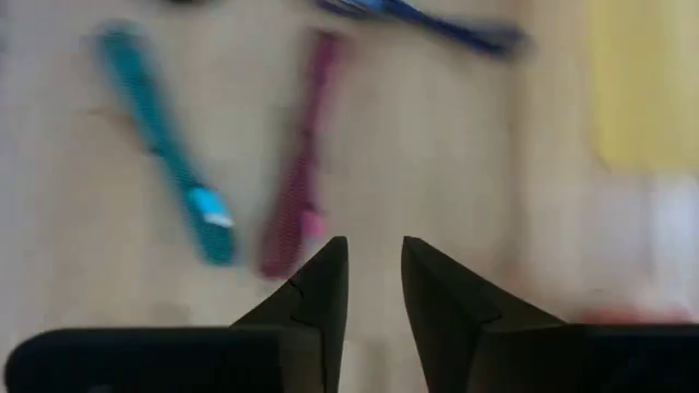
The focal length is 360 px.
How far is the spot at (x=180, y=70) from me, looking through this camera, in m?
0.234 m
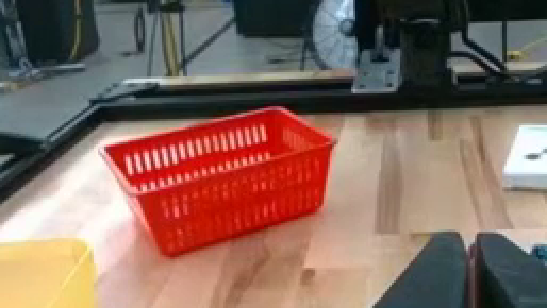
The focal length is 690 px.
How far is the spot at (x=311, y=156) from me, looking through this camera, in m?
0.544 m
